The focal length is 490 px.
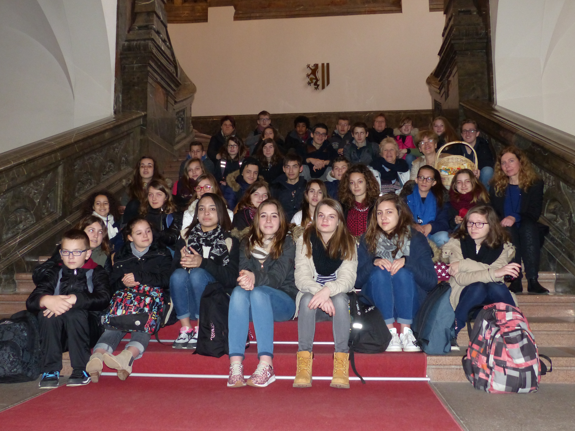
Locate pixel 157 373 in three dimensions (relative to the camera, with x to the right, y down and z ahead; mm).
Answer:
(-779, 949, 2950)

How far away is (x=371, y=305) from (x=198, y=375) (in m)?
1.13

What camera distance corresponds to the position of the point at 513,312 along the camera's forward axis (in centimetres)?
268

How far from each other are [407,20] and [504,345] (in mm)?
9098

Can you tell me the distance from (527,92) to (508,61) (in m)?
0.45

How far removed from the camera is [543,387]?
2661mm

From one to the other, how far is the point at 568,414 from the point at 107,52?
6.17 m

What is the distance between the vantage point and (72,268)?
310 cm

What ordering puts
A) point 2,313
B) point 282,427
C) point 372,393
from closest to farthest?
point 282,427, point 372,393, point 2,313

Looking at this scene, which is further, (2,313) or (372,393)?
(2,313)

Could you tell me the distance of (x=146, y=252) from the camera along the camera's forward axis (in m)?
3.41

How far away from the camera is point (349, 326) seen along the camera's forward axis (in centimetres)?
282

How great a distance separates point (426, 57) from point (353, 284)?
8.28m

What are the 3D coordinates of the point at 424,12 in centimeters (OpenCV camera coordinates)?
(283, -418, 1015)

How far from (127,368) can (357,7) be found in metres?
9.56

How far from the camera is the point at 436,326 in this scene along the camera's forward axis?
114 inches

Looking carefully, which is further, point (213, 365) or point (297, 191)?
point (297, 191)

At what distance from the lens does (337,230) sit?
10.4 feet

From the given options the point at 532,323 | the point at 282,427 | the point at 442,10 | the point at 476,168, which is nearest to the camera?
the point at 282,427

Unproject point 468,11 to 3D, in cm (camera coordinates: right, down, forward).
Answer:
(235, -265, 640)

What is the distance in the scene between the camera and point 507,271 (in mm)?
2919

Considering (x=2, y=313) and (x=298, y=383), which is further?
(x=2, y=313)

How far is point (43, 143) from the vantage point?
4594mm
